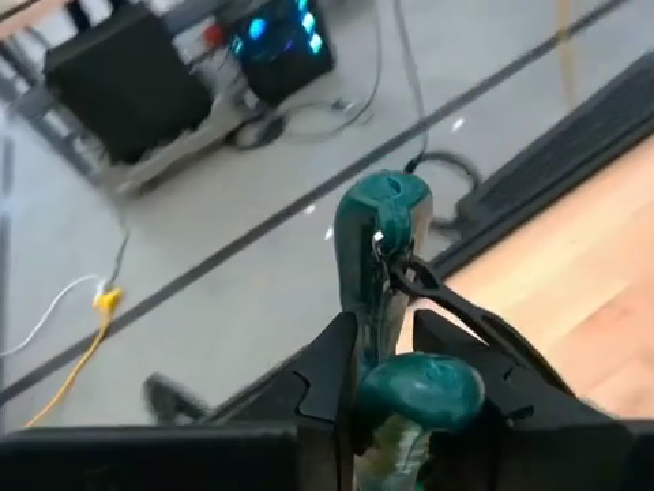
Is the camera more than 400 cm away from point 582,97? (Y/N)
N.
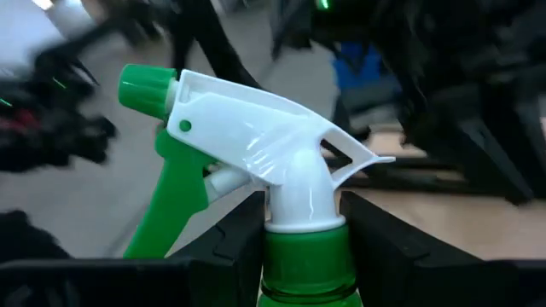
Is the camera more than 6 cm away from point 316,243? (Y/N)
Y.
